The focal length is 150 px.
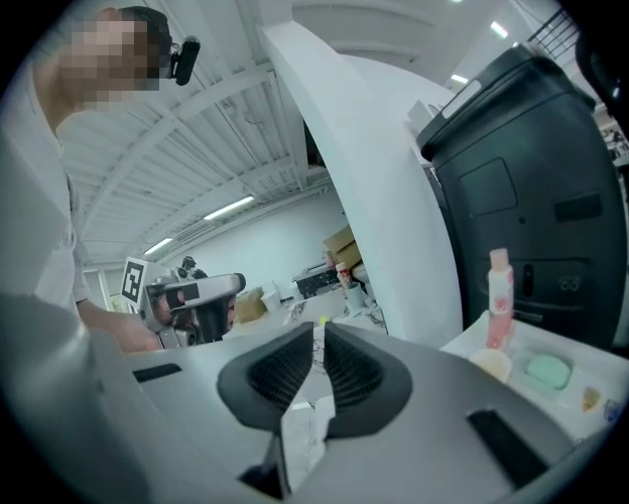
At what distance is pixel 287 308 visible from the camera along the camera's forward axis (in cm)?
366.1

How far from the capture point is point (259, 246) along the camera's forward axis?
12.913ft

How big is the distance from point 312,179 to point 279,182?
81.0 centimetres

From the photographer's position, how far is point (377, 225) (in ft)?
1.244

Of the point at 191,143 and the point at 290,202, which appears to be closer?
the point at 191,143

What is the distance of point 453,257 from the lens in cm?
37.3

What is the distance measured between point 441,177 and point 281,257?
3.791 meters

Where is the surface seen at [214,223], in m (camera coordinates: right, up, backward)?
(-2.694, 0.766, -3.607)

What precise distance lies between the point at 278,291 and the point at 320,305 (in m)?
3.233

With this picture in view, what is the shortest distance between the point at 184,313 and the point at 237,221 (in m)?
4.264

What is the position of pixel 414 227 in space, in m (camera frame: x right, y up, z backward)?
(0.281, 0.069, -0.376)

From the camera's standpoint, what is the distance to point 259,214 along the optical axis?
3.843 m

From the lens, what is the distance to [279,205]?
380.0cm

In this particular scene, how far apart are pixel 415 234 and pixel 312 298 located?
76.8 cm

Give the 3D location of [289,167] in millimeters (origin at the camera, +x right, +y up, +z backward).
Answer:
(-474, 1608, -2651)

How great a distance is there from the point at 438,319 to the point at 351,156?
56.0 cm

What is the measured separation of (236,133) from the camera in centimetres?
157.0

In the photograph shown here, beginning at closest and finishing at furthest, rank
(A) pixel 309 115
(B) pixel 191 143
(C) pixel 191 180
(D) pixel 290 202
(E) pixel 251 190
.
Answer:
(A) pixel 309 115 → (B) pixel 191 143 → (C) pixel 191 180 → (E) pixel 251 190 → (D) pixel 290 202

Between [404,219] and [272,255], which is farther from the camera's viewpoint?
[272,255]

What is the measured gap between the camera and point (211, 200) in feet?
8.618

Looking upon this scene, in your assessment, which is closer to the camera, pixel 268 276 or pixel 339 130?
pixel 339 130

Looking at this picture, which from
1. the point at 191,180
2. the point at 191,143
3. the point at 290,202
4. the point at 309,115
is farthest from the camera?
the point at 290,202

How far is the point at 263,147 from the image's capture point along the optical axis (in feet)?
6.757
